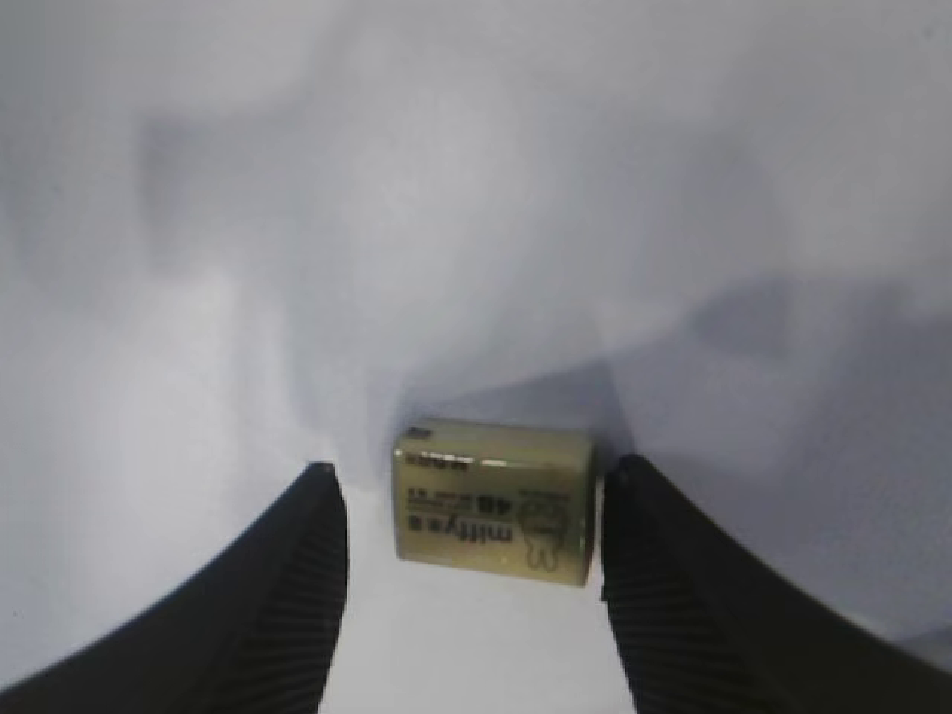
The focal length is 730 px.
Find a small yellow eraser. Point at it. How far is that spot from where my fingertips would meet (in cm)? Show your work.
Where the fingertips would meet: at (471, 481), depth ≈ 12.1 cm
Small yellow eraser: at (494, 506), depth ≈ 11.0 cm
Forward = object depth - fingertip depth = 11.0 - 12.1 = -1.1 cm
Right of the fingertips ≈ 0.4 cm
Down from the fingertips ≈ 0.1 cm
Straight-line distance = √(forward² + right² + down²) = √((-1.1)² + 0.4² + 0.1²) = 1.2 cm
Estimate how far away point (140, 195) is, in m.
0.129
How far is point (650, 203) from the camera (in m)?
0.108
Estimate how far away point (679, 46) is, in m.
0.100
